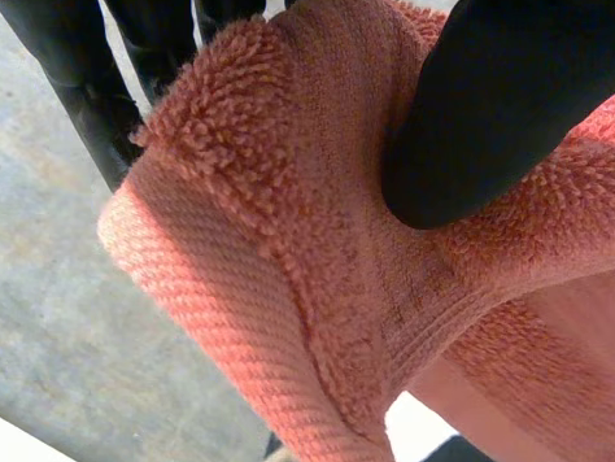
Input: Tell me how far it is between the surface at (109, 317) and the surface at (83, 340). Give it in inches. Number only.
Output: 1.6
Input: How far is the surface at (82, 221) from where the picture was taken, in inches? Number only.
Output: 23.4
Input: how far the surface at (64, 248) from the surface at (148, 458)
Give it in inches. Number only.
Output: 11.0
